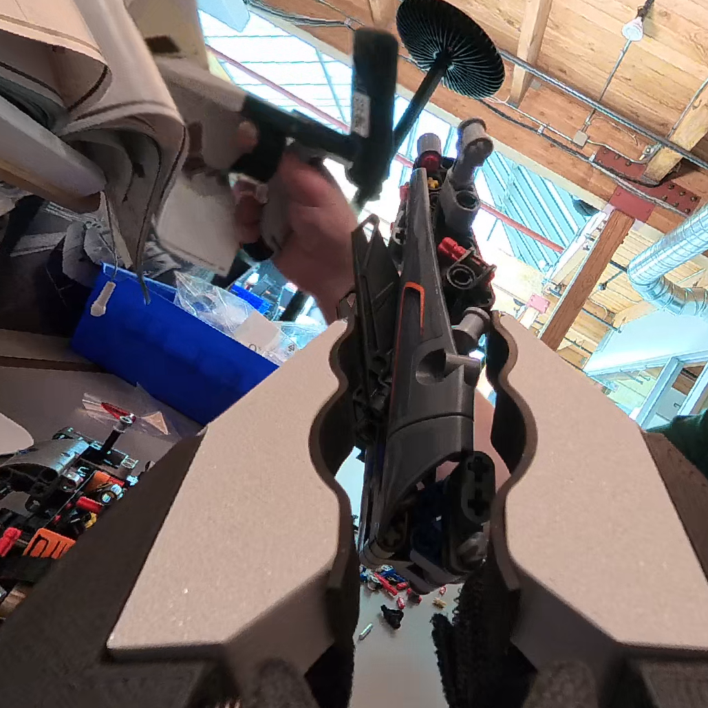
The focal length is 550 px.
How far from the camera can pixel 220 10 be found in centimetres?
469.0

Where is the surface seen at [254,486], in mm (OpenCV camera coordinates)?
(-14, 20, 85)

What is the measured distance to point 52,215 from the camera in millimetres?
589

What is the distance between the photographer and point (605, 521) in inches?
2.83

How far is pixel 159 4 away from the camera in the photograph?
0.381 m

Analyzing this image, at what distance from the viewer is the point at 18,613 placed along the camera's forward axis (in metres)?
0.070

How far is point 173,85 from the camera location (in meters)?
0.389

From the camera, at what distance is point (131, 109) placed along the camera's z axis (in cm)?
31.5

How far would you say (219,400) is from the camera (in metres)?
0.637

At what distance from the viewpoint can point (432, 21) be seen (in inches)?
69.40
